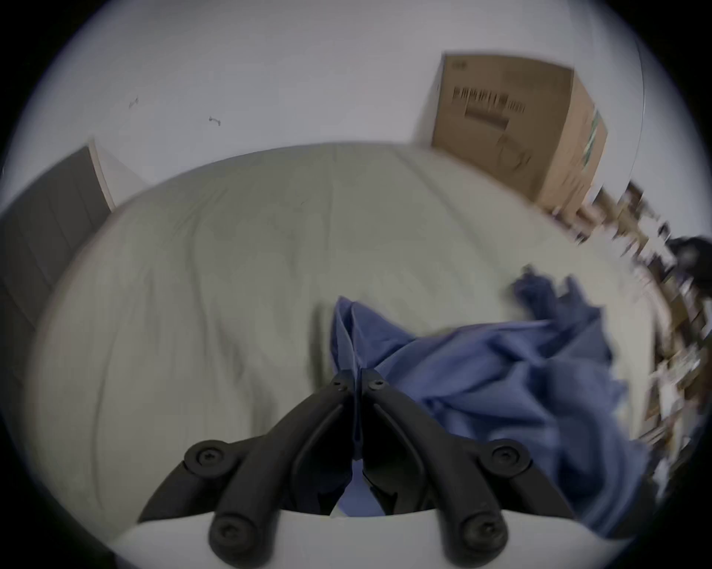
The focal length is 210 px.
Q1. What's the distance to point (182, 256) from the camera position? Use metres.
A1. 0.219 m

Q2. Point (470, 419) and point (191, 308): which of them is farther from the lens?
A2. Point (191, 308)

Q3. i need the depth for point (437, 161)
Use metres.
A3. 0.631 m

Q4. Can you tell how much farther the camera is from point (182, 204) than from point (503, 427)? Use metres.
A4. 0.221 m

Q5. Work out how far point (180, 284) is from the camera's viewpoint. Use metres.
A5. 0.186 m

